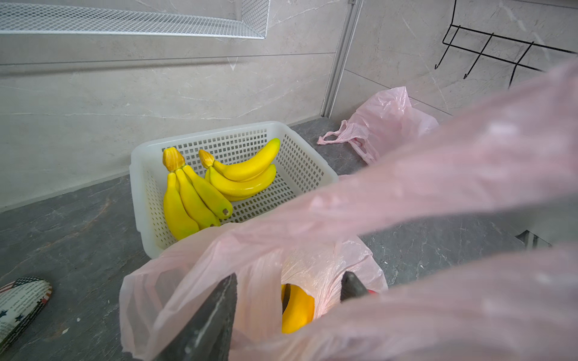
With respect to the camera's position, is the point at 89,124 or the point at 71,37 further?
the point at 89,124

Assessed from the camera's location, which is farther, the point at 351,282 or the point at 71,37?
the point at 71,37

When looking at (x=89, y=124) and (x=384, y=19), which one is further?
(x=384, y=19)

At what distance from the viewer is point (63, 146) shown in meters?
0.405

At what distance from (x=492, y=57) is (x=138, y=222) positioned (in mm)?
814

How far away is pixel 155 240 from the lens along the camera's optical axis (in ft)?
0.893

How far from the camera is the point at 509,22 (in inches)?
18.36

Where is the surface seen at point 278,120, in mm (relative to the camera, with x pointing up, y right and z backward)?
(183, -38, -765)

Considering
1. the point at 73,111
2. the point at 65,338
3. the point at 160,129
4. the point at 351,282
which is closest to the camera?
the point at 351,282

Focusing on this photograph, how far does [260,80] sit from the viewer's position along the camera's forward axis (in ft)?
2.040

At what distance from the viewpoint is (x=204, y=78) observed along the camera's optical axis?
0.515m

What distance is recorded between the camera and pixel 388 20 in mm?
651

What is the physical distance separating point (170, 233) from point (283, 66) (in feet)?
1.816

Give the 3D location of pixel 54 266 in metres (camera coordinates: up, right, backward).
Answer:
(-0.142, -0.374, -0.321)

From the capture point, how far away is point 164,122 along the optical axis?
506 mm

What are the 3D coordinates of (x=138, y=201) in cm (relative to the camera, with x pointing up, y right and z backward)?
(-4.2, -22.7, -30.5)

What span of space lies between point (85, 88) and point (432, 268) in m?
0.766

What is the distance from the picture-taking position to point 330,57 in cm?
77.6

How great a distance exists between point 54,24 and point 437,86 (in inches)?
32.70

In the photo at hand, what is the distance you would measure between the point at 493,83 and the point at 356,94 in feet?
1.287

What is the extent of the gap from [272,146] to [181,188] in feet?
0.672

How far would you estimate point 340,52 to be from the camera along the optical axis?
0.779 meters

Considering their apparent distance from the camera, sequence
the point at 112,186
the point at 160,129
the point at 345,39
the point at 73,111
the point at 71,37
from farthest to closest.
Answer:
the point at 345,39 > the point at 160,129 > the point at 112,186 > the point at 73,111 > the point at 71,37
